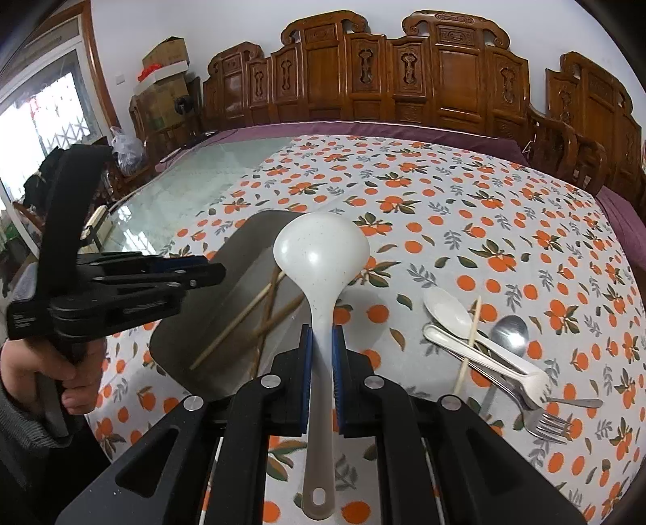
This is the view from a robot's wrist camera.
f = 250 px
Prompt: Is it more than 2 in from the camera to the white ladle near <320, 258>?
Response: yes

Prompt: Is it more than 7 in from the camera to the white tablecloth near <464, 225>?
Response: yes

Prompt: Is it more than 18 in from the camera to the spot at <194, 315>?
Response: no

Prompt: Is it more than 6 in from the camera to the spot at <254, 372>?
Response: yes

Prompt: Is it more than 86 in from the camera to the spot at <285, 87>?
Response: no

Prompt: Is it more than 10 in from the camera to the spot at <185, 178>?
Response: yes

